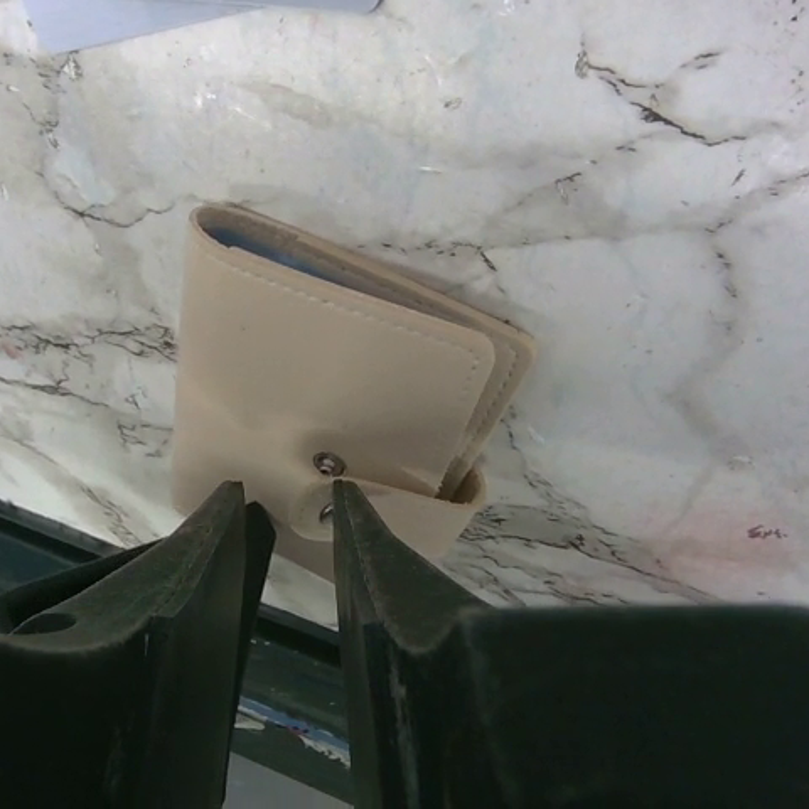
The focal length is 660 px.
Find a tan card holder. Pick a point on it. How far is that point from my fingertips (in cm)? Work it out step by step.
Where the fingertips would meet: pixel (287, 495), depth ≈ 14.9 cm
Tan card holder: pixel (327, 366), depth ≈ 14.8 cm
Ahead = object depth - fingertip depth = 14.8 - 14.9 = -0.1 cm
Right of the fingertips ≈ 0.9 cm
Down from the fingertips ≈ -2.9 cm
Total distance = √(ahead² + right² + down²) = √((-0.1)² + 0.9² + (-2.9)²) = 3.0 cm
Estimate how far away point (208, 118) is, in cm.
14.0
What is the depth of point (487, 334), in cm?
14.3
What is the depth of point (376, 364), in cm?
14.4
